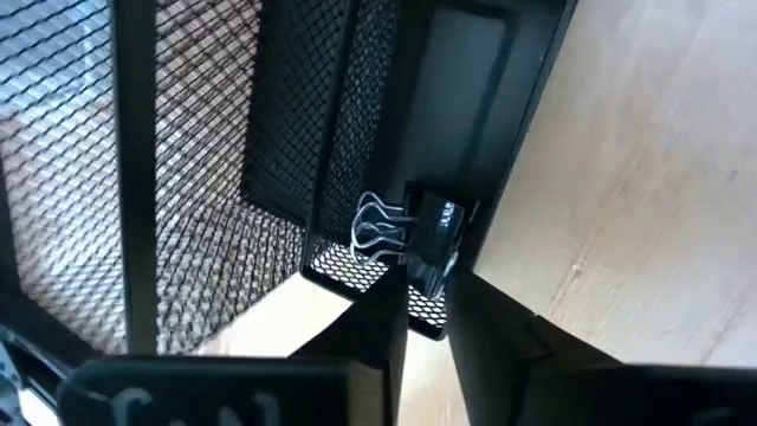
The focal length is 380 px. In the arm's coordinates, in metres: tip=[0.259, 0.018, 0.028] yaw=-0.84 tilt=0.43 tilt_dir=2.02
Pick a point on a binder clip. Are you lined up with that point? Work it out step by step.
Binder clip: at (408, 238)
Where the gripper would land: (438, 260)
Error right in the picture ≈ -0.011 m
Error up in the picture ≈ 0.007 m
Picture right, in the arm's axes = (cos(yaw), sin(yaw)) = (cos(-0.84), sin(-0.84)) = (0.667, -0.745)
Picture up, in the arm's axes = (-sin(yaw), cos(yaw)) = (0.745, 0.667)
Move = error right × picture right + error up × picture up = -0.011 × (0.667, -0.745) + 0.007 × (0.745, 0.667) = (-0.002, 0.013) m
New position = tip + move = (0.259, 0.018) + (-0.002, 0.013) = (0.257, 0.031) m
Length of the move = √((-0.002)² + 0.013²) = 0.013 m
Lined up (within 0.02 m)? 0.013 < 0.02, so yes
